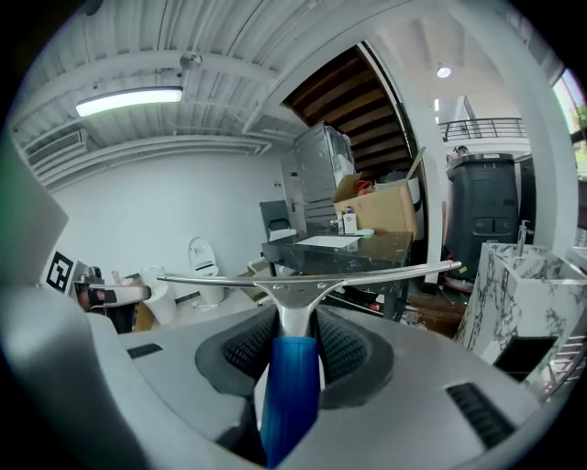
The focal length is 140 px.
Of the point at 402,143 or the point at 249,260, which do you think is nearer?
the point at 402,143

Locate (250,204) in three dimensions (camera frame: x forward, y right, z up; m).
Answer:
(2.815, -0.935, 0.677)

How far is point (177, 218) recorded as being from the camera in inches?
76.36

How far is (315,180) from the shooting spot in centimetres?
154.9

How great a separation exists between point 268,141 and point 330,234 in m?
2.56

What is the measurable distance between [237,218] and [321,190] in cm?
183.1

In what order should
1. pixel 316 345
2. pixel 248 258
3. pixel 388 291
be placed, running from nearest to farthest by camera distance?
pixel 316 345
pixel 388 291
pixel 248 258

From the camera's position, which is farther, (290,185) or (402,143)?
(290,185)

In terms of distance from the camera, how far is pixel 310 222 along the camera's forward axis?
177.6cm

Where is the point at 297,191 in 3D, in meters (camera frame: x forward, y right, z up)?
(3.694, 0.063, 1.228)

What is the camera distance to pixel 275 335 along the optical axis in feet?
0.29

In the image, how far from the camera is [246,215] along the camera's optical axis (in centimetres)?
275.8

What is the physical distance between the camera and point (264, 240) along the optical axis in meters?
3.03

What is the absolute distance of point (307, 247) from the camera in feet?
2.77

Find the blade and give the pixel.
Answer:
(298,284)

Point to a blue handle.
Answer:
[290,396]

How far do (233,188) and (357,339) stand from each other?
9.796 feet

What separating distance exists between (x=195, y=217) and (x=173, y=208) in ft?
1.34

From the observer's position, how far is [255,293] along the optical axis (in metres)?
2.00
